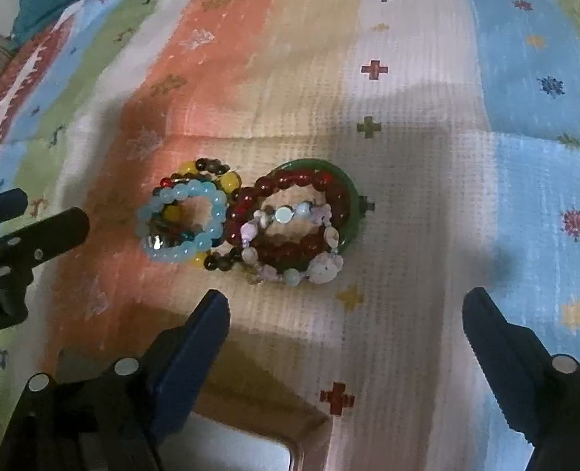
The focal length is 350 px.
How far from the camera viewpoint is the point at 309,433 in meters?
0.13

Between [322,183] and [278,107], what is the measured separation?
0.251 feet

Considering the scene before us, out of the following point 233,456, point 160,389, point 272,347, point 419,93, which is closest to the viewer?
point 160,389

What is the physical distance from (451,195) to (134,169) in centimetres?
23.9

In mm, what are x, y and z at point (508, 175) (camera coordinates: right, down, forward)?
(132, -35, 180)

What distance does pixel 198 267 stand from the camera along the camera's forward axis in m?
0.22

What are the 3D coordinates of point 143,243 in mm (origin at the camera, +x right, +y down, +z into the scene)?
(-106, 7, 235)

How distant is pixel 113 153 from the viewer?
0.28 metres

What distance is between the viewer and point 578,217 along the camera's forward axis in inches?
6.36

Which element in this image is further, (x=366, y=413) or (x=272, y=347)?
(x=272, y=347)

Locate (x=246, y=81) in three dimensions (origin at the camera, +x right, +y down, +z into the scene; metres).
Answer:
(-0.039, -0.126, 0.269)

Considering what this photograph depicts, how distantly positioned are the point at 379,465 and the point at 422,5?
35.9cm

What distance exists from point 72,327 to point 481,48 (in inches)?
15.37

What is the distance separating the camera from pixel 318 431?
0.15 m

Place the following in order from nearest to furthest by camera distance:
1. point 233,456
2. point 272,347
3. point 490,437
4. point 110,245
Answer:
point 233,456 < point 490,437 < point 272,347 < point 110,245

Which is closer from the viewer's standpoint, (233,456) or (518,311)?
(233,456)

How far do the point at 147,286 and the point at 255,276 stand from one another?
8.0cm

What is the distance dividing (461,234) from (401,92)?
0.11 metres

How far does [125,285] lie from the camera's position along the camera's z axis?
0.753 feet

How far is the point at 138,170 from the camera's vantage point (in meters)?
0.26

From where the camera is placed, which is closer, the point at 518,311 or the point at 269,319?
the point at 518,311

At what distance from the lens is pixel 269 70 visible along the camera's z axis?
0.872 feet

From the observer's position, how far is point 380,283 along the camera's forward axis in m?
0.19
